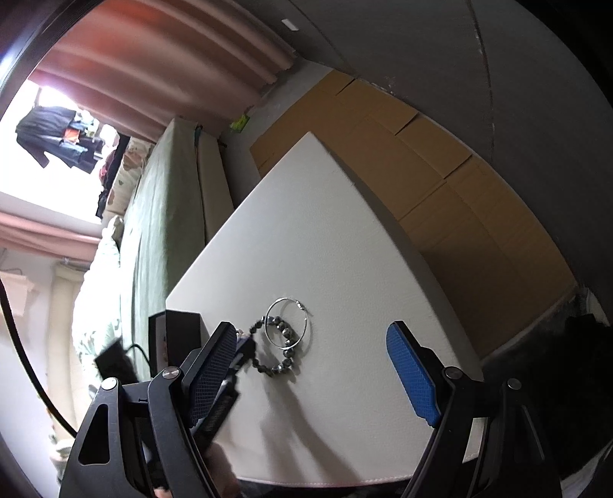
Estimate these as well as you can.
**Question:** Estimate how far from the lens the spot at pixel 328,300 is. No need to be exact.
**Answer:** The spot at pixel 328,300 sits about 0.20 m away.

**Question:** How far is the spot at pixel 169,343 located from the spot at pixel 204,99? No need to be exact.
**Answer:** Best guess: 1.46 m.

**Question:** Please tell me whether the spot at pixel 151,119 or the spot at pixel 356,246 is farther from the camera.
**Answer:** The spot at pixel 151,119.

